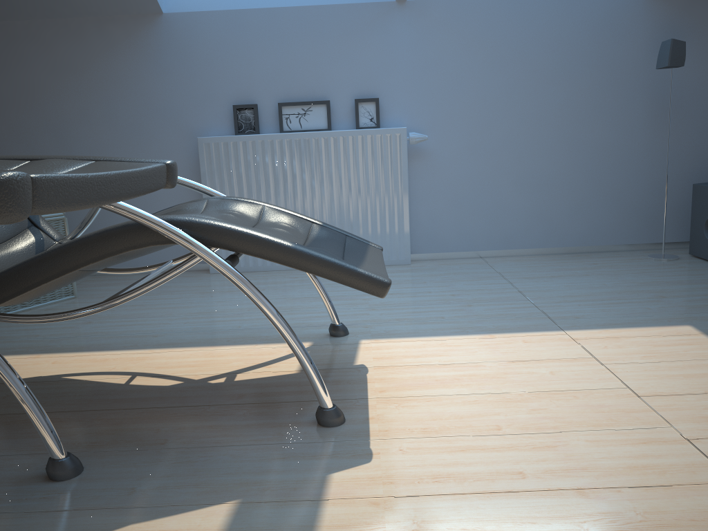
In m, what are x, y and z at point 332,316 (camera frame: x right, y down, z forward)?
(-0.08, 0.19, 2.32)

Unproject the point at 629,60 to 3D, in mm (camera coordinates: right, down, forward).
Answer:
(1588, -1182, 3534)

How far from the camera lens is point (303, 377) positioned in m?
1.92

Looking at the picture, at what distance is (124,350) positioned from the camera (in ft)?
7.48

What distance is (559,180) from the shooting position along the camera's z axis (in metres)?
3.67

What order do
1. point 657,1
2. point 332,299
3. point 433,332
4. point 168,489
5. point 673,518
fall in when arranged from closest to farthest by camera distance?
1. point 673,518
2. point 168,489
3. point 433,332
4. point 332,299
5. point 657,1

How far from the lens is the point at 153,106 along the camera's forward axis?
3.59 m

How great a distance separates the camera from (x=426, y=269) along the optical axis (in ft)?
11.4

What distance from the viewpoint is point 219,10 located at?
3493mm

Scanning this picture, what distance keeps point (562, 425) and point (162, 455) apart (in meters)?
0.97

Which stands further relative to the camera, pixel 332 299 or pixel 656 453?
pixel 332 299

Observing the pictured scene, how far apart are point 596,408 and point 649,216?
250 centimetres

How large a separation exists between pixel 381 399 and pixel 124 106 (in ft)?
8.83

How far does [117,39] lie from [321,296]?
224cm

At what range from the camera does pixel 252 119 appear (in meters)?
3.57

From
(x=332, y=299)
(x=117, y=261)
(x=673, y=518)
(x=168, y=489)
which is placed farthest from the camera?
(x=332, y=299)

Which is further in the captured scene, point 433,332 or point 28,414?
point 433,332

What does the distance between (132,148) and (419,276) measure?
186 centimetres

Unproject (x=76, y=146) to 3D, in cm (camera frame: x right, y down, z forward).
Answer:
(-165, -70, 364)

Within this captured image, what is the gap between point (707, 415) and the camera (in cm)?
153

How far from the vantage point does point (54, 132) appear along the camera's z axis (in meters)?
3.63

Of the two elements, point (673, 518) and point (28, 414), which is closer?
point (673, 518)

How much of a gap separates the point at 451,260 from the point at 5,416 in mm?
2576
